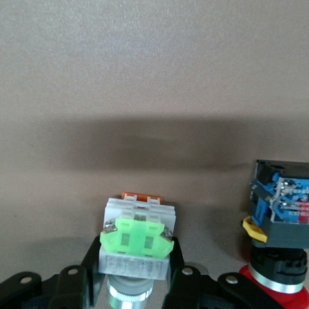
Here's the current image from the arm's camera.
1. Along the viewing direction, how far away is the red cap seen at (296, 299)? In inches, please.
Depth: 5.5 inches.
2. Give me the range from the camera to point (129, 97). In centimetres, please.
About 13.1 centimetres.
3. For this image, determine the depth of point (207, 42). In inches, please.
Estimated at 4.9 inches.
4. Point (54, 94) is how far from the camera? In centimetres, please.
About 12.9 centimetres from the camera.
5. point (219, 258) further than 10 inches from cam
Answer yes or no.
No.
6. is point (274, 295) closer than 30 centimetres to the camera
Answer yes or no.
Yes.
